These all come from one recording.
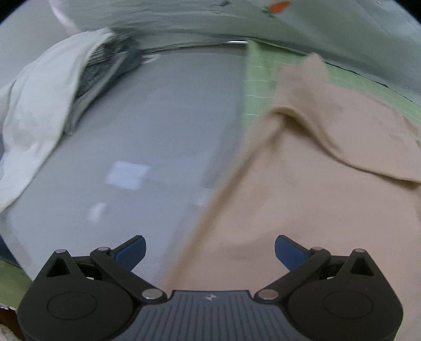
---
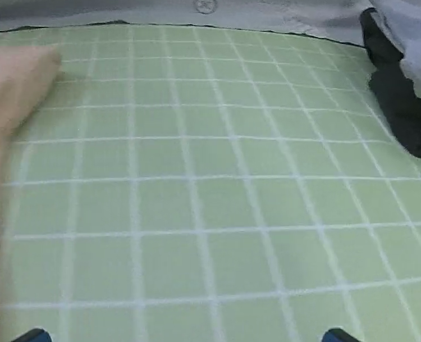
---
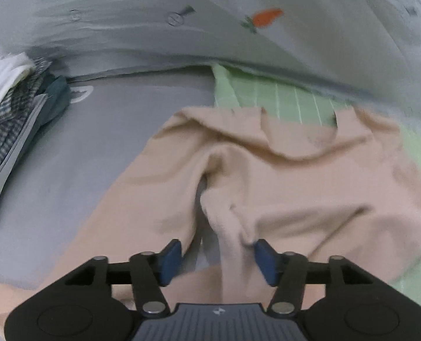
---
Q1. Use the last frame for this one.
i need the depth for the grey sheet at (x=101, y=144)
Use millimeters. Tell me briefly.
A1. Roughly 268 mm.

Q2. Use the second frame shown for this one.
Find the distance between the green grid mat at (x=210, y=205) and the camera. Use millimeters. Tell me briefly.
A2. It's roughly 252 mm from the lens.

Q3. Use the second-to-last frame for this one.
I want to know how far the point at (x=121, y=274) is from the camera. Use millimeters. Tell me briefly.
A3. The camera is 205 mm from the point at (x=121, y=274).

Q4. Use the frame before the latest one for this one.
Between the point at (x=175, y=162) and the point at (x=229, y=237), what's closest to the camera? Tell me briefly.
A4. The point at (x=229, y=237) is the nearer one.

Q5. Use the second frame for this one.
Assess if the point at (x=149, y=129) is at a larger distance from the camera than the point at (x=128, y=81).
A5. No

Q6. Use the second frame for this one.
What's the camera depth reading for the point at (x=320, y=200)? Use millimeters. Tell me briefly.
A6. It's roughly 268 mm from the lens.

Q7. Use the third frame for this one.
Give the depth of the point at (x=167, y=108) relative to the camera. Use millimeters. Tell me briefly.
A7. Maybe 309 mm.

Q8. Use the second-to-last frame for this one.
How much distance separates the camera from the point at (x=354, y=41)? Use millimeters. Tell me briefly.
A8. Depth: 522 mm.

